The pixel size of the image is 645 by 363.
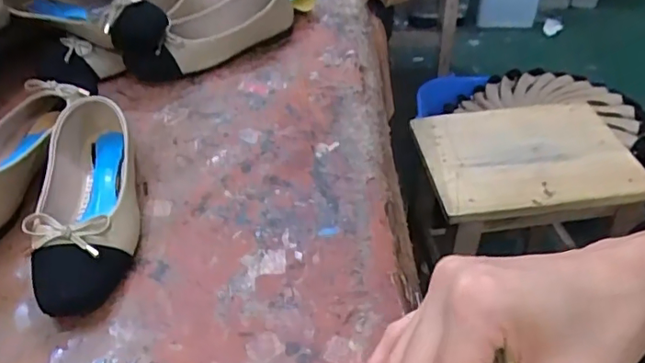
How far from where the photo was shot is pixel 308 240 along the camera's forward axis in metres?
0.484

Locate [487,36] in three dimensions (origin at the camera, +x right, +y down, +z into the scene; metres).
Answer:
(0.574, -0.506, 1.866)

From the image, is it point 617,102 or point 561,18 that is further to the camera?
point 561,18

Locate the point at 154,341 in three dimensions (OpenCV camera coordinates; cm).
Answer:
(-13.1, 12.5, 41.0)

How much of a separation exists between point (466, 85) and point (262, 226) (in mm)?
1117

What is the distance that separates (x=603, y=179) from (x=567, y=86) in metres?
0.661

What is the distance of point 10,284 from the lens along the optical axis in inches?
17.85

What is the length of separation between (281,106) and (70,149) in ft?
0.786

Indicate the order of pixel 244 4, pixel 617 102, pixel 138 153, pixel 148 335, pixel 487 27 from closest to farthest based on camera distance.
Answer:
1. pixel 148 335
2. pixel 138 153
3. pixel 244 4
4. pixel 617 102
5. pixel 487 27

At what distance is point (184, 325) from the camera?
421mm

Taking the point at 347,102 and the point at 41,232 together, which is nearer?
the point at 41,232

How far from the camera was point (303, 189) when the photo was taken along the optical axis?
0.529 metres

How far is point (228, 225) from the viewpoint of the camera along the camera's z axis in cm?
49.7

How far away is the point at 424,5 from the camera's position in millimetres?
1798

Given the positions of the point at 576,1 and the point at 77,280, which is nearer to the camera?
the point at 77,280

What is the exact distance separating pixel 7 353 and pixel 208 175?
9.24 inches

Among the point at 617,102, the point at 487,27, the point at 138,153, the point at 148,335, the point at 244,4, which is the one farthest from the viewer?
the point at 487,27

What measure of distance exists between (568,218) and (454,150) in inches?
7.81

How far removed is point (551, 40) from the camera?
6.323ft

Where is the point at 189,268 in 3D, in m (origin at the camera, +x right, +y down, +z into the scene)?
(-0.117, 0.077, 0.462)

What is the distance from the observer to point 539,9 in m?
1.914

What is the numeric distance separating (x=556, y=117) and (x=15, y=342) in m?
0.841

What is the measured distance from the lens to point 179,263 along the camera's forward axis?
18.31 inches
